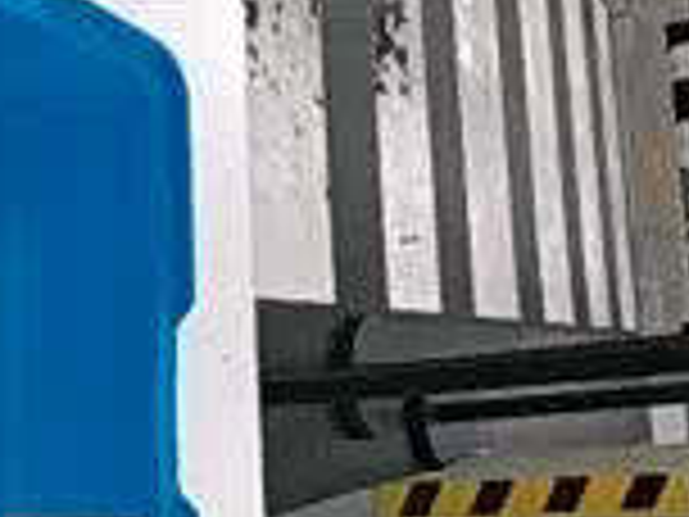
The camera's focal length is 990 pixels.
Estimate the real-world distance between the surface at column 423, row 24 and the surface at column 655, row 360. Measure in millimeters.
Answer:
1965
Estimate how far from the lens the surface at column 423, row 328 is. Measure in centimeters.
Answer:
296.3
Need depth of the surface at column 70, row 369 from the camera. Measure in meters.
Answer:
0.448
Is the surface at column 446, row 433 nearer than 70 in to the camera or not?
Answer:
no
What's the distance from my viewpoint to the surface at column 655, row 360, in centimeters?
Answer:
152.2
